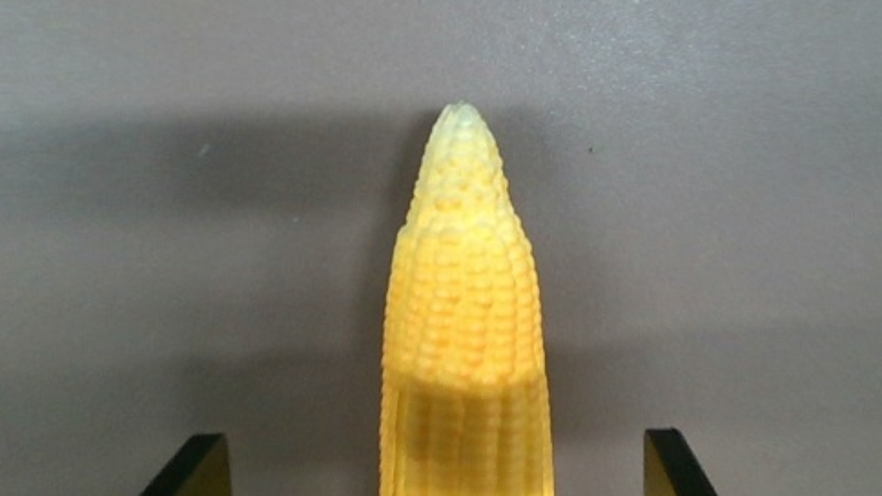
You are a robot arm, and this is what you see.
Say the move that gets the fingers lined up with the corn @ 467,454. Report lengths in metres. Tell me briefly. You'd go 0.007 metres right and 0.004 metres down.
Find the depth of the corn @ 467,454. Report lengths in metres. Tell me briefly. I'd say 0.165 metres.
